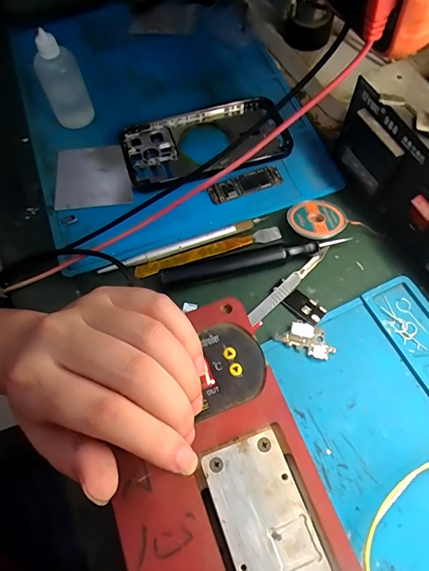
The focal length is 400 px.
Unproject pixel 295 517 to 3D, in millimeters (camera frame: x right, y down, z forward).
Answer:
(38, 109, 187)

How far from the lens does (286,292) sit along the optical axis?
0.300 m

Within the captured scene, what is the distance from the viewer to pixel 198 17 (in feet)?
1.299

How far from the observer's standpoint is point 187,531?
7.42 inches

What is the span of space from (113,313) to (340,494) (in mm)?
178

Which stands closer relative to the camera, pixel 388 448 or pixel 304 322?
pixel 388 448

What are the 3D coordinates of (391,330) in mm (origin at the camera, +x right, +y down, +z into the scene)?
(126, 32, 282)

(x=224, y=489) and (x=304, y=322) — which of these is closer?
(x=224, y=489)

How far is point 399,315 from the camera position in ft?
0.947

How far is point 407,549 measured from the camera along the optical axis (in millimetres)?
230

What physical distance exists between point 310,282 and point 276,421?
12.6 cm

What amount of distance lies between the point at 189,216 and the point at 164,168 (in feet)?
0.170

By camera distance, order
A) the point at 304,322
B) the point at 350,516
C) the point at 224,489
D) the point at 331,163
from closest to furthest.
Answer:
the point at 224,489, the point at 350,516, the point at 304,322, the point at 331,163

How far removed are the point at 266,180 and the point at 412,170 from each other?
0.117 meters

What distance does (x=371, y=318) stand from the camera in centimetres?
29.0

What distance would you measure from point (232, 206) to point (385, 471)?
219mm

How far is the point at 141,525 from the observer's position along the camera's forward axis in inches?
7.48

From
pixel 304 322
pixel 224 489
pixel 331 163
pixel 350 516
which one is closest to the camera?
pixel 224 489

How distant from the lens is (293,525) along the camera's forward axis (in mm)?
186

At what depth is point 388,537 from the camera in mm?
232

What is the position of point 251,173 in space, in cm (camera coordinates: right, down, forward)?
(3.2, -9.7, 34.3)

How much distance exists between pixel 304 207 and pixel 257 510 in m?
0.223

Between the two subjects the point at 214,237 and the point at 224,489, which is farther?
the point at 214,237
